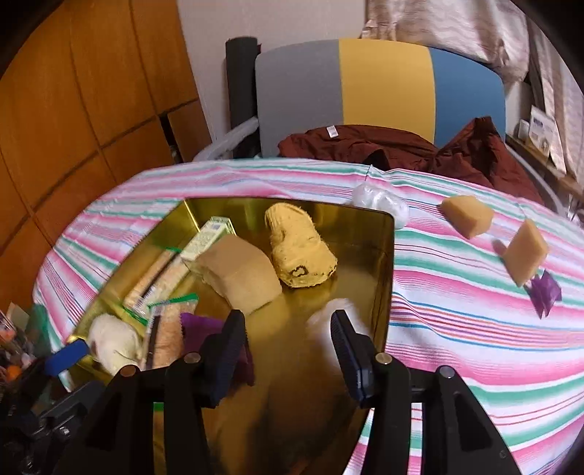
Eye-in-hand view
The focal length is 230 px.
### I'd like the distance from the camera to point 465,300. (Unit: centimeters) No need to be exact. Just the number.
17

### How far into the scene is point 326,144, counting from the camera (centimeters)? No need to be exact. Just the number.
74

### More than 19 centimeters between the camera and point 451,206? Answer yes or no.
yes

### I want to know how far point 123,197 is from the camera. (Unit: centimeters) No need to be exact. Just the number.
52

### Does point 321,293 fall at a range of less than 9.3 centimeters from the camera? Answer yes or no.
no

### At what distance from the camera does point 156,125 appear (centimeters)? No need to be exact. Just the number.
85

